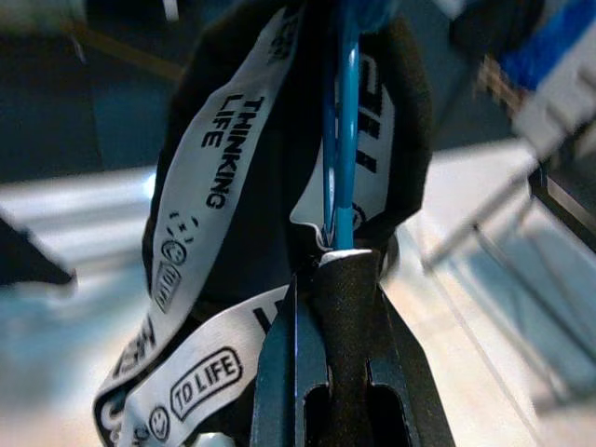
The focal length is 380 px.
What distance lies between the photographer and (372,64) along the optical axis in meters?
0.094

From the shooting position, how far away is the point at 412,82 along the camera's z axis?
0.306 feet

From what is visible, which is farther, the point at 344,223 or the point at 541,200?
the point at 541,200

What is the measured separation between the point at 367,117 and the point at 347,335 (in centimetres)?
5.8

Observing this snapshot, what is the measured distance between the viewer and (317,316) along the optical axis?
7.8 centimetres

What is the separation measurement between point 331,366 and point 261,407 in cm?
1.5

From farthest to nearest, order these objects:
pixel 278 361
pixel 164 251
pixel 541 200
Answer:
pixel 541 200 > pixel 164 251 > pixel 278 361

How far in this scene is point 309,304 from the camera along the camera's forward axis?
0.081m

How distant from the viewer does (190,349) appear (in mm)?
141

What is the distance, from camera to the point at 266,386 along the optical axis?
68 millimetres

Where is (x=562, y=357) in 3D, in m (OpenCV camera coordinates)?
(0.648, 0.348, 0.912)

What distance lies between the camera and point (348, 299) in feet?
0.245

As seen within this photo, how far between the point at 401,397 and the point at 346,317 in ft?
0.056

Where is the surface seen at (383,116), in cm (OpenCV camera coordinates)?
(2.2, -2.6, 9.9)

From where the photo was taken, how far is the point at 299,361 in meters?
0.070

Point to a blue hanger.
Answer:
[344,141]

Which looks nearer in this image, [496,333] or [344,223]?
[344,223]

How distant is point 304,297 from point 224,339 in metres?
0.059
